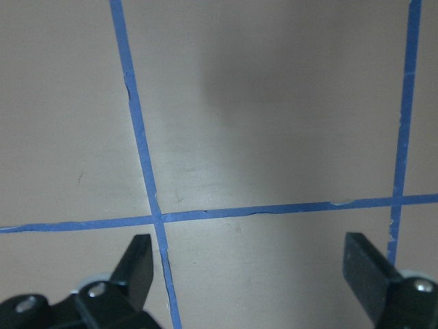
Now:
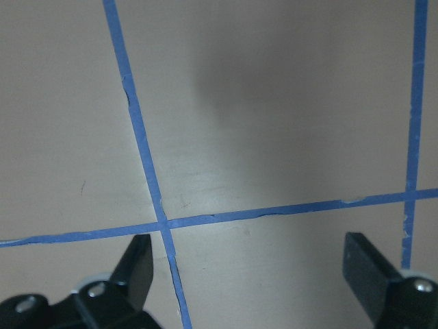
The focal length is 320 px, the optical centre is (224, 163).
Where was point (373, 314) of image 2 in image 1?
on the gripper
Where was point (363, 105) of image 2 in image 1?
[355, 112]
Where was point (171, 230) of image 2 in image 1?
[164, 224]
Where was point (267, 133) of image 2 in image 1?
[262, 134]
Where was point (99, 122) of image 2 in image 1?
[100, 115]
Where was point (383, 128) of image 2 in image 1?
[373, 134]
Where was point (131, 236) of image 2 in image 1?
[126, 229]
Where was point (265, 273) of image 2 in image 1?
[254, 270]
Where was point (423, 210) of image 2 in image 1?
[409, 215]
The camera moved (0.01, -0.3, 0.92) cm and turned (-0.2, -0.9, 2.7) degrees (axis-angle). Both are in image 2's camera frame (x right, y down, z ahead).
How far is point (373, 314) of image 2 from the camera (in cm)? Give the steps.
Match in image 1: it moves with the camera, so can't triangulate
Estimated depth: about 11.3 cm
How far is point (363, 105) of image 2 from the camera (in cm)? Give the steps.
Match in image 1: (355, 112)
Lens distortion: small
With the camera's turn undone = (355, 112) rotated by (0.2, 0.9, -2.7) degrees = (358, 104)
Shift in x = 358 - 363 = -5 px, too small to triangulate
Estimated depth: about 27.3 cm
